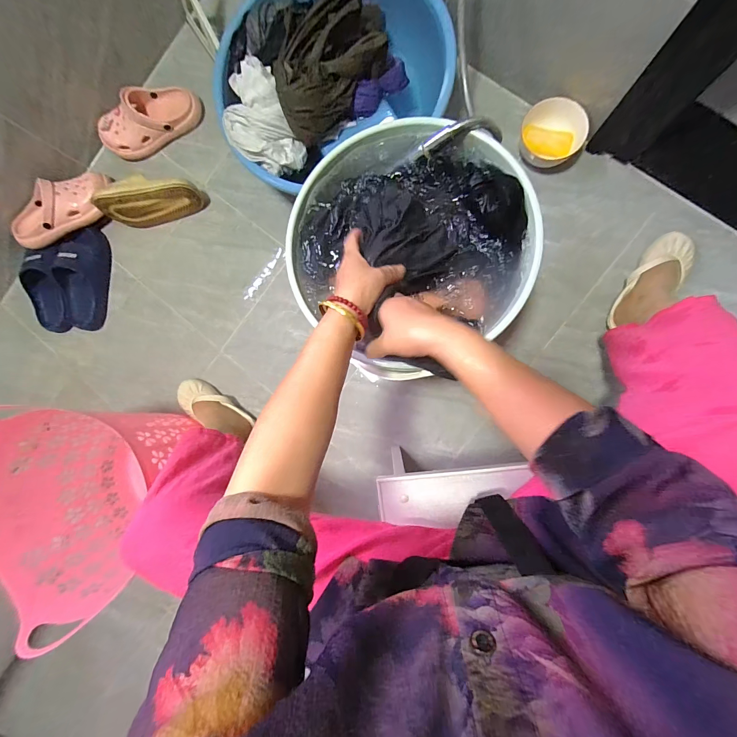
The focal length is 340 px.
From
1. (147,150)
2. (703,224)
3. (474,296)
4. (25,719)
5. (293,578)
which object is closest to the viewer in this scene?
(293,578)

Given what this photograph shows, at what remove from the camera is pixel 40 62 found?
77.7cm

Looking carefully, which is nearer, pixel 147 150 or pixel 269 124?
pixel 269 124

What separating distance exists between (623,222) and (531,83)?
0.360 metres

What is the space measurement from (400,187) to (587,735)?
54.1 cm

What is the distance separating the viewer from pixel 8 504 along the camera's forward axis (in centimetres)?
65.8

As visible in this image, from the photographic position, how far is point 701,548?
0.185 metres

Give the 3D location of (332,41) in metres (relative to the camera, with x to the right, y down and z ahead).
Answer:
(-0.065, -0.589, 0.609)

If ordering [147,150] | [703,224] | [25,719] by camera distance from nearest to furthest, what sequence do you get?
[703,224] → [147,150] → [25,719]

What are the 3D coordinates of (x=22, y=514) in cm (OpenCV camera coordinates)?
(-70.0, 29.6, 68.4)

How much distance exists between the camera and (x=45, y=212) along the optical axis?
869mm

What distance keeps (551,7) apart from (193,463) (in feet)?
3.258

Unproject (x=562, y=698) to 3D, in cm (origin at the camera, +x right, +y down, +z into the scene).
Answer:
(9.4, 16.0, 16.4)

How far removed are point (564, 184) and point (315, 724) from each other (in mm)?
932

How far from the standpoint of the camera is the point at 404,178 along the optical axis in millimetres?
486

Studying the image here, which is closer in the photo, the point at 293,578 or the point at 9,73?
the point at 293,578

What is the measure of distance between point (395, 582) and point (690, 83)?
2.999 ft

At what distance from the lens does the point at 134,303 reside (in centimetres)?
91.8

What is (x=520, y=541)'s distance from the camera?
0.371 m

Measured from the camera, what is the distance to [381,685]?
0.630 ft

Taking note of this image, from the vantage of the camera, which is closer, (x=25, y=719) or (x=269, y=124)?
(x=269, y=124)

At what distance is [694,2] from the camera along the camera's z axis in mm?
454

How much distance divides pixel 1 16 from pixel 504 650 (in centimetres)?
132.7
